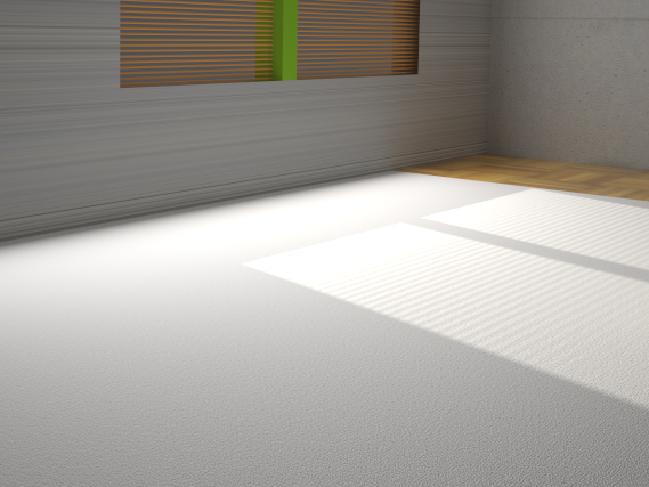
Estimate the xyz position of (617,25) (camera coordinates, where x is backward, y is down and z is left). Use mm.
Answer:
(-7293, -1595, -2156)

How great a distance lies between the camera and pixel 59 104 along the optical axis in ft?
15.3

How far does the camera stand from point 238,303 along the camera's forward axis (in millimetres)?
3624

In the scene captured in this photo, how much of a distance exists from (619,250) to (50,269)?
2.50 meters

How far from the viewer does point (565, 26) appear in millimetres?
7536

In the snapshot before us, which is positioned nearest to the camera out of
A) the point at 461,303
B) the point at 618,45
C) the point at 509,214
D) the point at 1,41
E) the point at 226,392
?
the point at 226,392

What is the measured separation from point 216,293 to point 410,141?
367 cm

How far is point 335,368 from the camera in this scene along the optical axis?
2976 mm

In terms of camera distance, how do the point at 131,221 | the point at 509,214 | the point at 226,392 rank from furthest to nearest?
the point at 509,214 → the point at 131,221 → the point at 226,392

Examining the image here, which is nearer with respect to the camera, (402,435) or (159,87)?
(402,435)

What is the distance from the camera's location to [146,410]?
2640 mm

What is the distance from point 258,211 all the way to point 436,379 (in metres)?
2.63

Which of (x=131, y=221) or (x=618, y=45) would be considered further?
(x=618, y=45)

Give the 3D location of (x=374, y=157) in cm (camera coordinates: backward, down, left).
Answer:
(-684, -58, -34)

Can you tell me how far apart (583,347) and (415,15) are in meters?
4.66

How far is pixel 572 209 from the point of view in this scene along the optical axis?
5.65 m

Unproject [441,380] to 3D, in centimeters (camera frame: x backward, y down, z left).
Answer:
(-290, 38, -33)

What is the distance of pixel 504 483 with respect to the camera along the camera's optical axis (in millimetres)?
2277

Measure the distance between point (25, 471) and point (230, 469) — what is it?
1.47ft

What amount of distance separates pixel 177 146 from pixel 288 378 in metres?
2.68

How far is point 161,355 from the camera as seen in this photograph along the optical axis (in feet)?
10.0

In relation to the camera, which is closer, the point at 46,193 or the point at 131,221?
the point at 46,193

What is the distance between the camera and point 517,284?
3978mm
